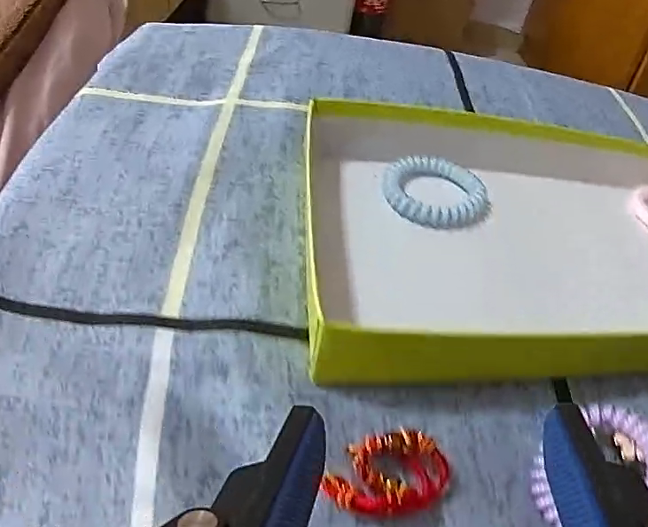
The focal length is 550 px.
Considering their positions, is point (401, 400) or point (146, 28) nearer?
point (401, 400)

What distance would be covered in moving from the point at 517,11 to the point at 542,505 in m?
1.881

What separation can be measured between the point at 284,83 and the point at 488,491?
275 millimetres

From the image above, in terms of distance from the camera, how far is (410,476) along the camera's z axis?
0.169 metres

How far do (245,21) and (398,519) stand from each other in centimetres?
137.5

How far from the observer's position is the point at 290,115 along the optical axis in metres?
0.317

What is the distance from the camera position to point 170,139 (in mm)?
287

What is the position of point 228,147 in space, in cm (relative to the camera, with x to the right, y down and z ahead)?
(-5.3, -6.1, 28.6)

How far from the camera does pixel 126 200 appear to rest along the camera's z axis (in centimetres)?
24.8

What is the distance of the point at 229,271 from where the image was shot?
22.5 cm

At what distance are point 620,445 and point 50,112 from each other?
2.068 ft

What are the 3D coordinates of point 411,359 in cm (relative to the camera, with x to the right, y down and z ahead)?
(2.9, 3.3, 18.2)

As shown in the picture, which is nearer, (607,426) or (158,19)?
(607,426)

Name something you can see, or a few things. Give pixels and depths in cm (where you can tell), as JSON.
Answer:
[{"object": "red braided bracelet", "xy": [390, 474]}, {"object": "blue coil ring", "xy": [433, 192]}, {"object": "green-rimmed box", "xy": [554, 353], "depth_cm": 18.5}]

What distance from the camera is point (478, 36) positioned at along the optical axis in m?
1.735

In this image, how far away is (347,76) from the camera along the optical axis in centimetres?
36.2

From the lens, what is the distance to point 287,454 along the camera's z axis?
9.9 cm

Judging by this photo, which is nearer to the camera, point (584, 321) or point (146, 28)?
point (584, 321)
